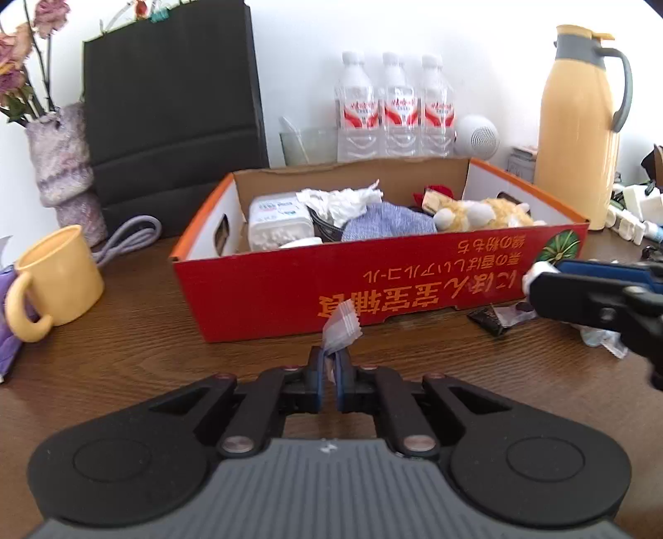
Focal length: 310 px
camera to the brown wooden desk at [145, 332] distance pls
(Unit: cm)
About 22.7 centimeters.

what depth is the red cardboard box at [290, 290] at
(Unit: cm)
About 19.2 centimeters.

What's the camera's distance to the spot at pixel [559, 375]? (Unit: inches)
About 6.3 inches.

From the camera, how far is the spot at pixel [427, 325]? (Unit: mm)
About 217 millimeters.

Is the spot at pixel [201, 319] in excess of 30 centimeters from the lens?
No.

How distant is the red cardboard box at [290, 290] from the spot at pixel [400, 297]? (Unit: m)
About 0.075 meters.

